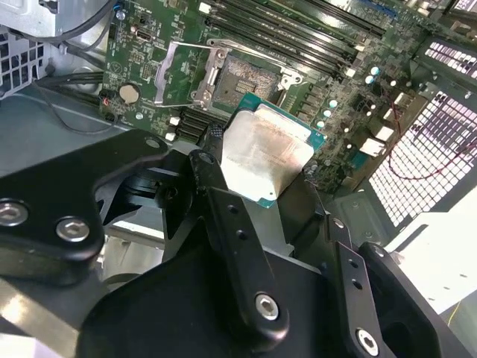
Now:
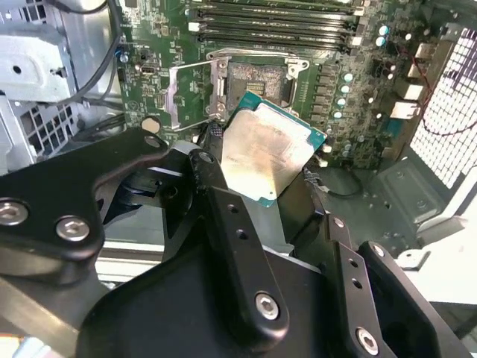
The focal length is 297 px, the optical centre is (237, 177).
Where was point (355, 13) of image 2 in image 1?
[356, 47]
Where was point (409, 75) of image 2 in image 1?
[384, 117]
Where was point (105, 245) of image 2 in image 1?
hidden
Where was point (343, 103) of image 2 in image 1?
[321, 125]
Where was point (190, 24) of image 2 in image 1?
[202, 4]
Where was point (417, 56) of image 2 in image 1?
[395, 102]
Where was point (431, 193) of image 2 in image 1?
[379, 227]
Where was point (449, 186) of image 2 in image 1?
[396, 225]
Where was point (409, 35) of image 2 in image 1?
[394, 82]
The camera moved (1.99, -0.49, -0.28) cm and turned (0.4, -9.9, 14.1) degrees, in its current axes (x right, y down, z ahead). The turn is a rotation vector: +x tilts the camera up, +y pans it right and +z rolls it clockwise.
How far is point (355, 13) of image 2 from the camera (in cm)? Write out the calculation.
Same point in image 1: (356, 47)
Lens distortion: small
Without the rotation = (356, 47) rotated by (-0.4, 9.9, -14.1) degrees = (380, 6)
Shift in x = 380 − 355 = 25 px
Pixels from centre = 380 − 237 = 143 px
Depth = (focal length × move right − pixels from centre × move ahead) ÷ shift = (297 × 1.99 − 143 × (-0.28)) ÷ 25 = (591.03 − (-40.04)) ÷ 25 = 631.07 ÷ 25 = 25.2 cm
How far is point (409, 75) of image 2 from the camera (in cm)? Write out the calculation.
Same point in image 1: (384, 117)
Lens distortion: small
Without the rotation = (384, 117) rotated by (-0.4, 9.9, -14.1) degrees = (432, 69)
Shift in x = 432 − 409 = 23 px
Pixels from centre = 432 − 237 = 195 px
Depth = (focal length × move right − pixels from centre × move ahead) ÷ shift = (297 × 1.99 − 195 × (-0.28)) ÷ 23 = (591.03 − (-54.6)) ÷ 23 = 645.63 ÷ 23 = 28.1 cm
